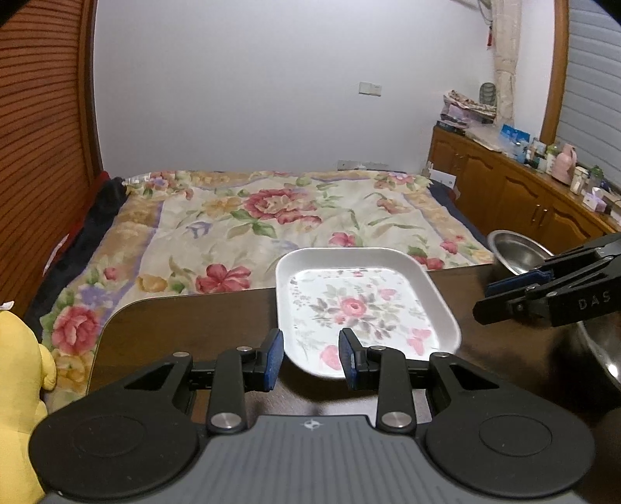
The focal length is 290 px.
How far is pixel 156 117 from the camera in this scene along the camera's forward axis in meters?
1.507

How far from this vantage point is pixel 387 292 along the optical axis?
0.280 meters

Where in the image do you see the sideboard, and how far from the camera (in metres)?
(505, 182), 1.372 metres

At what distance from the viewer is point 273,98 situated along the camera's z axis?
5.362 feet

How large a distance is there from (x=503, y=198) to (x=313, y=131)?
1.320 meters

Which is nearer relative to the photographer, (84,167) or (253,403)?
(253,403)

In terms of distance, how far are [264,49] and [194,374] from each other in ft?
6.440

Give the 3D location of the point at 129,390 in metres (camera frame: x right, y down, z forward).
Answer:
(-0.051, 0.034, 0.063)

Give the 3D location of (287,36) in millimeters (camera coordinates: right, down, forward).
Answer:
(-170, -1486, 1380)

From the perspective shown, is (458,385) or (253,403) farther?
(253,403)

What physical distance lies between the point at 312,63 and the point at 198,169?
3.478 ft

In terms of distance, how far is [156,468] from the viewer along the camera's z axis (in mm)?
39

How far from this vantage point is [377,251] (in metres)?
0.308

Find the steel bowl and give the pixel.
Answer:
[512,248]

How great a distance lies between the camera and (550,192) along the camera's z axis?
3.494 ft

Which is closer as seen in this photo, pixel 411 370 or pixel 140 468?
pixel 140 468

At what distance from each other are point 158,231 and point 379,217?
0.752m

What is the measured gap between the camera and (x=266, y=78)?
1.540 metres

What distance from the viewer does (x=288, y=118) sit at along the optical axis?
174.3cm
